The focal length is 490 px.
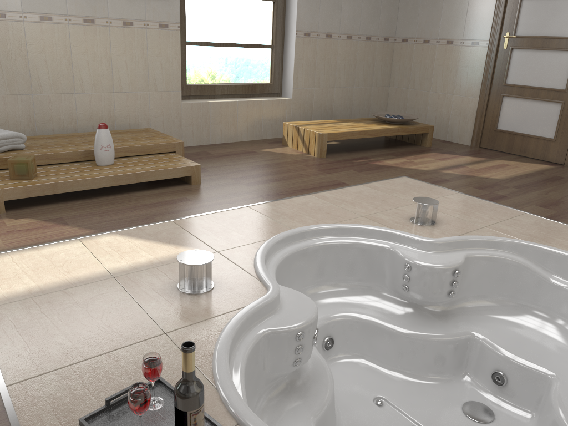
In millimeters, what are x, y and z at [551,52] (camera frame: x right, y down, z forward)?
(2450, -1468, 4512)

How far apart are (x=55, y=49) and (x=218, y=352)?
10.00 feet

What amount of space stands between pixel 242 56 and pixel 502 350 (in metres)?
3.62

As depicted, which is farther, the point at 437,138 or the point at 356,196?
the point at 437,138

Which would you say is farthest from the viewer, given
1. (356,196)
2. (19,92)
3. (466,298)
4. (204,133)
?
(204,133)

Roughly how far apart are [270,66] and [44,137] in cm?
241

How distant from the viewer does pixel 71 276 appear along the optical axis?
2054 millimetres

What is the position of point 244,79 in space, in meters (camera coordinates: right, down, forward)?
(-0.40, -1.34, 4.94)

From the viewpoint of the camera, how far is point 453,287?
2499 millimetres

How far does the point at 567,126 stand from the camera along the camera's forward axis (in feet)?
14.7

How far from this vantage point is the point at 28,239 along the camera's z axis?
2385 millimetres

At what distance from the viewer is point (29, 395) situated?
138 cm

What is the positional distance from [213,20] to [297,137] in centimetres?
133

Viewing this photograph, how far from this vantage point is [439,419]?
2270 mm

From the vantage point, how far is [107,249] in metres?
2.33

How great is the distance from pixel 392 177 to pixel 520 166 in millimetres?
1404

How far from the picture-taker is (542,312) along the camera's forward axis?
2.59 meters

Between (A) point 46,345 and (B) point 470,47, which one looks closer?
(A) point 46,345

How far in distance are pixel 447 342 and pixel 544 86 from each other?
10.6 ft

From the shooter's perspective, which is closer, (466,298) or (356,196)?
(466,298)

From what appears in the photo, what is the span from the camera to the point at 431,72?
550 cm

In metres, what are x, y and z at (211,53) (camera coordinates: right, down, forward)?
(-0.69, -1.50, 4.63)

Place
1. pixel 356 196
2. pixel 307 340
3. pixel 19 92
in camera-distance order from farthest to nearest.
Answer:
pixel 19 92 > pixel 356 196 > pixel 307 340
